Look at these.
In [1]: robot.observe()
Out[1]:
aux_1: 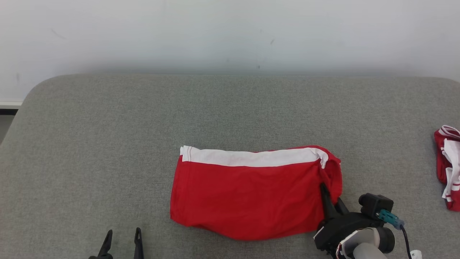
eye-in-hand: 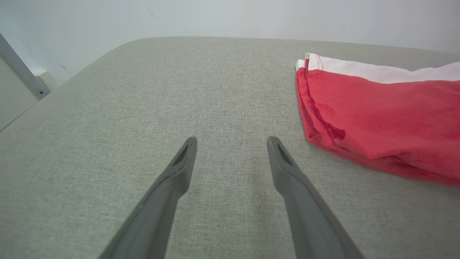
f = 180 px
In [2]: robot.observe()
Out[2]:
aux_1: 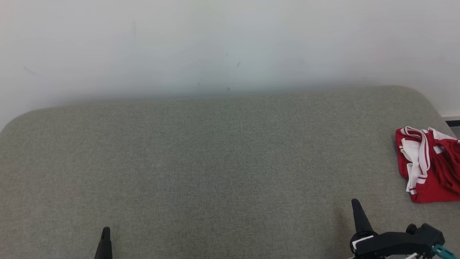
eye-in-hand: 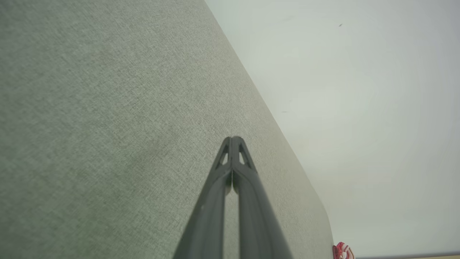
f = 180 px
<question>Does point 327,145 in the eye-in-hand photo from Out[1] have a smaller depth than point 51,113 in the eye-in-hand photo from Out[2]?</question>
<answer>no</answer>
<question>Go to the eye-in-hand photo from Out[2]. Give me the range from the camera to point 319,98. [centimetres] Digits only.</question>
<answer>61.0</answer>
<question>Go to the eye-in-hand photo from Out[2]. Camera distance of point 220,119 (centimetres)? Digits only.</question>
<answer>25.5</answer>
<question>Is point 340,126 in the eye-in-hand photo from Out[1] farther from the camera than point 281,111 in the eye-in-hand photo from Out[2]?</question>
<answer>no</answer>
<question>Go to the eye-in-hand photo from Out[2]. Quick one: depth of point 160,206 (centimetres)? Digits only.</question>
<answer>14.7</answer>
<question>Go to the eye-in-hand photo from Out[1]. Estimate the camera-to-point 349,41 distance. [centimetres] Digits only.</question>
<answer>53.8</answer>
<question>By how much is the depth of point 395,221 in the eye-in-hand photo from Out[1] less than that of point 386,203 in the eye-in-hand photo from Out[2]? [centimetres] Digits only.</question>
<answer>59.9</answer>
